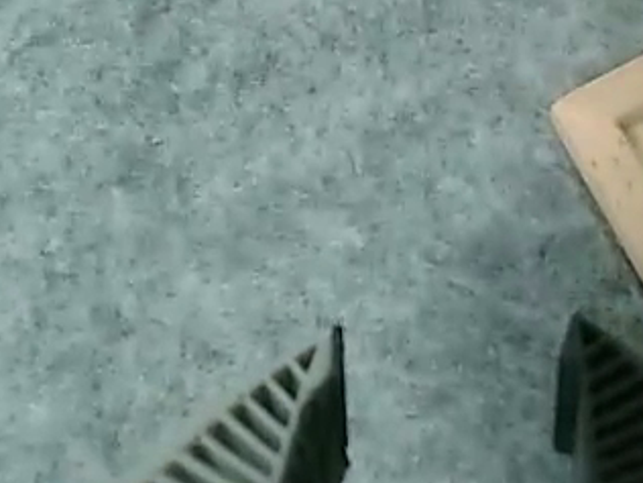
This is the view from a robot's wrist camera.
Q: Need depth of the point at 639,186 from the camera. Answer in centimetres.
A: 17.2 centimetres
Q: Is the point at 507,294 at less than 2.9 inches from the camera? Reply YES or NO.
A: NO
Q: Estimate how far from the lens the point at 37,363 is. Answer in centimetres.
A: 19.9 centimetres
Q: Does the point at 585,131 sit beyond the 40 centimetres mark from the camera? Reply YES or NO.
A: NO
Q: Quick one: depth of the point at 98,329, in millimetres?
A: 197 millimetres
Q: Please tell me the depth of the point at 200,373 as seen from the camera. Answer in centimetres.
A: 19.0 centimetres
